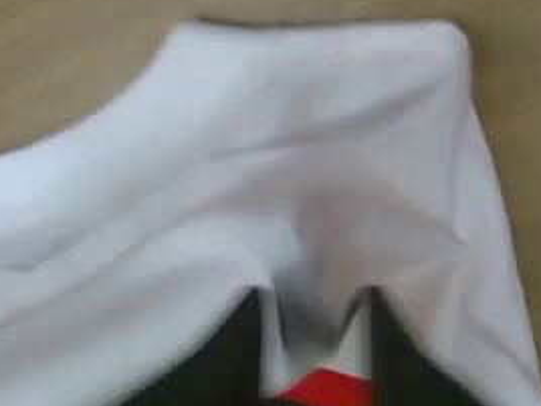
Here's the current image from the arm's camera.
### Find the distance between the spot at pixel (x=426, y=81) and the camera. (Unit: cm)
about 21.8 cm

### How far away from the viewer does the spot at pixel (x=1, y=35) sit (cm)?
about 25.5 cm

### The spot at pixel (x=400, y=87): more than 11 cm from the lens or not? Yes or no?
yes

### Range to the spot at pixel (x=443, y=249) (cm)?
about 21.4 cm

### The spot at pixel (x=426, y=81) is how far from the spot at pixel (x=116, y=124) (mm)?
about 97 mm

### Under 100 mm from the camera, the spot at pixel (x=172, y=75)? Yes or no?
no

